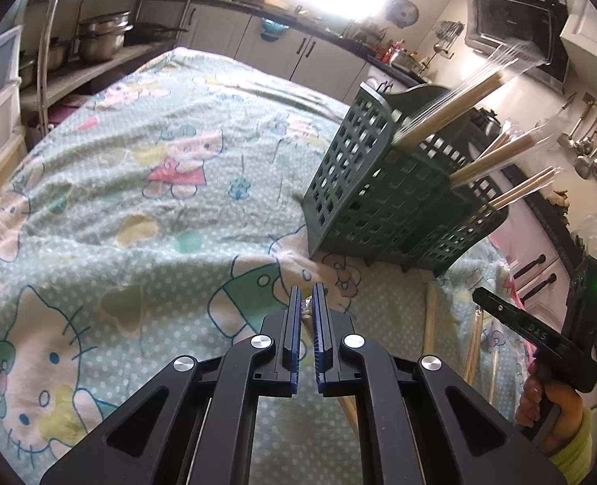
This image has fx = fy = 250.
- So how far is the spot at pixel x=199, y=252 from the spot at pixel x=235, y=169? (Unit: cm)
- Best guess: 9.7 cm.
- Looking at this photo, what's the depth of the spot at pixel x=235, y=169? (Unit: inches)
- The camera is 8.6 in from the spot at pixel x=235, y=169.
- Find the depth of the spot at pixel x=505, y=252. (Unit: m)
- Looks like 0.478 m.
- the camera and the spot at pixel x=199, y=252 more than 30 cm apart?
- no
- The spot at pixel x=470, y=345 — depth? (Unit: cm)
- It's roughly 20.3 cm from the lens.
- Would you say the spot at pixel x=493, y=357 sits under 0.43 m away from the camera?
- yes
